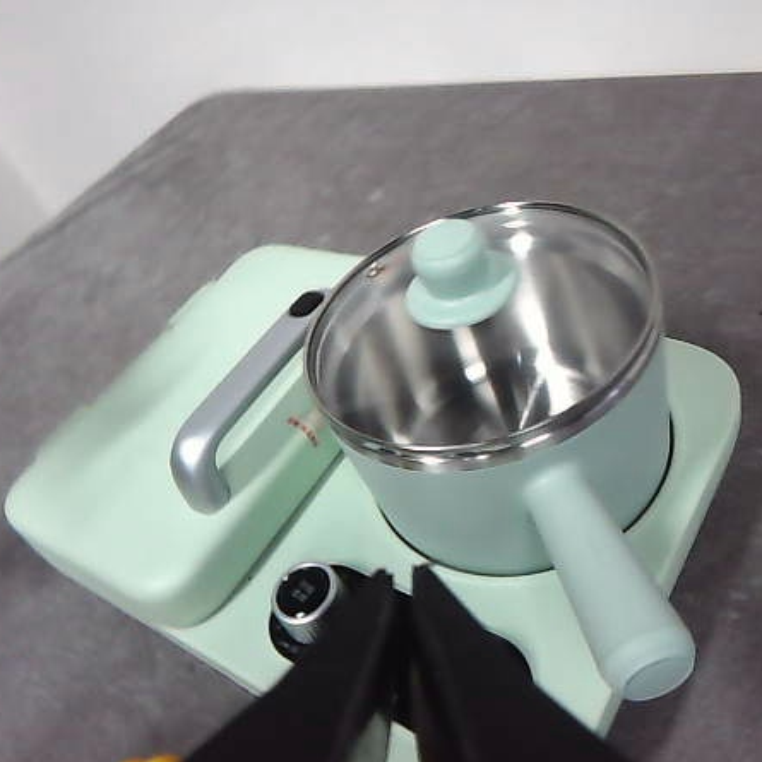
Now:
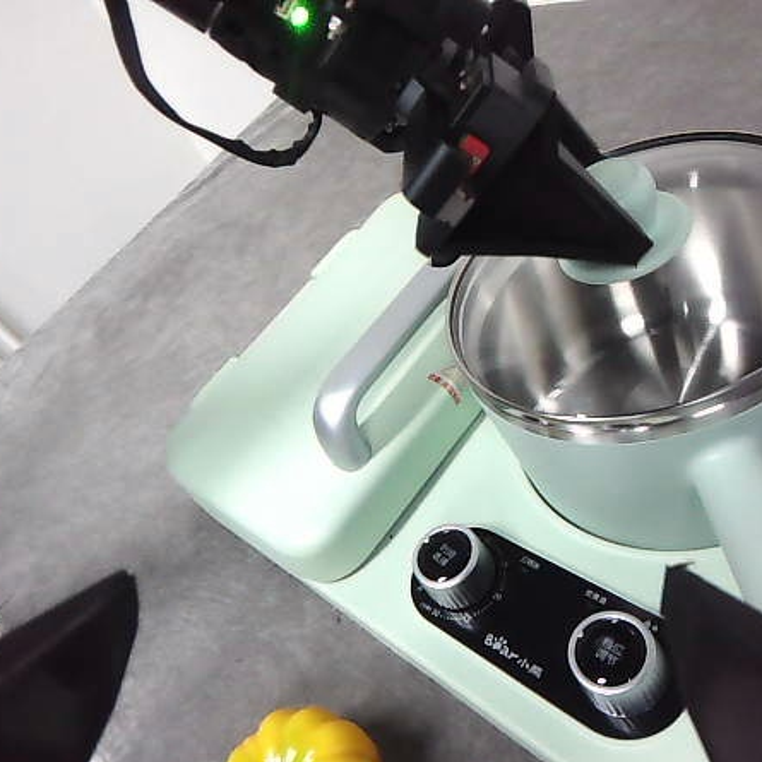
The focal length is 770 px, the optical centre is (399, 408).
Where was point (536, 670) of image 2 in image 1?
hidden
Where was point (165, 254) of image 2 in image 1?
[6, 302]
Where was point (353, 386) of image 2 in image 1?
[213, 429]
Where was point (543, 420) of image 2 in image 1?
[397, 451]
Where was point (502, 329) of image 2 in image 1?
[358, 372]
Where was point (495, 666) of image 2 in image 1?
hidden
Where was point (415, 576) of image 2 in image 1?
[273, 614]
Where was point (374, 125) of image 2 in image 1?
moved
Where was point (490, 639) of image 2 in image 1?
hidden
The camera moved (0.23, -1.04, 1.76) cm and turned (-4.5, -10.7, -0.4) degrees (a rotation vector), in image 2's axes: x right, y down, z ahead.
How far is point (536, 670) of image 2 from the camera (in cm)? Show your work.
Match in image 1: hidden, so can't triangulate
Estimated depth ≈ 31.1 cm
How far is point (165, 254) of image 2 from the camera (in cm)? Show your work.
Match in image 1: (6, 302)
Lens distortion: small
Corrected for the turn = (6, 302) rotated by (4.5, 10.7, 0.4) degrees = (170, 247)
Parallax in y = 247 - 254 = -7 px, too small to triangulate
Estimated depth ≈ 84.6 cm
